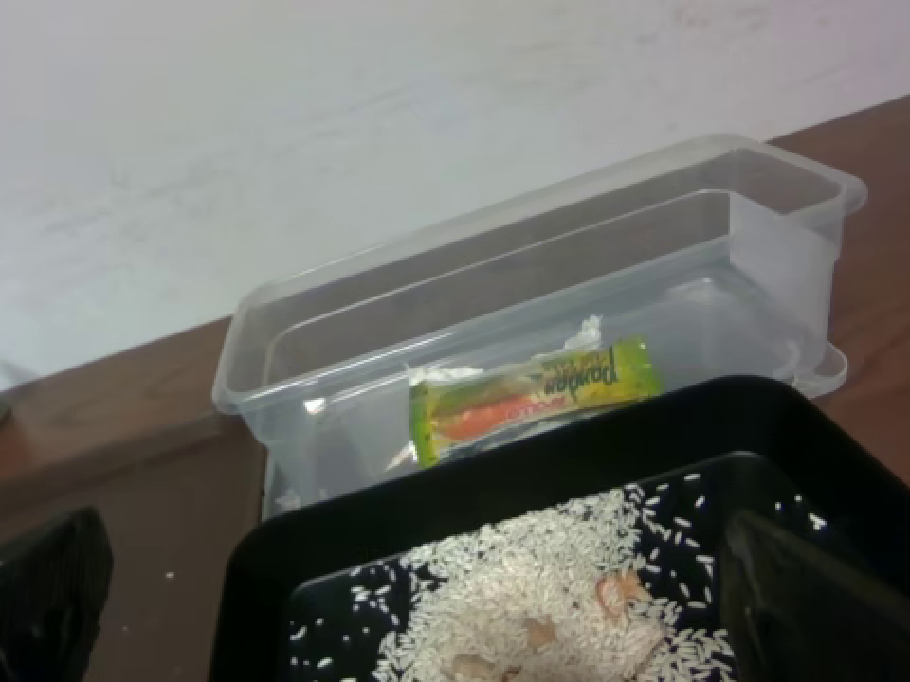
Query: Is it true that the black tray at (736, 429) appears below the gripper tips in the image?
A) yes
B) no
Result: B) no
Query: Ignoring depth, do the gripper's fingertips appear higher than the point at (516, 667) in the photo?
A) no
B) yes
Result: B) yes
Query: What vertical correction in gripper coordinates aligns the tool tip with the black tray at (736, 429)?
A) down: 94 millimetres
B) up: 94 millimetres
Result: A) down: 94 millimetres
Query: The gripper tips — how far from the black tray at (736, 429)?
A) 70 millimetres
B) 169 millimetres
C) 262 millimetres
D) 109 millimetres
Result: C) 262 millimetres
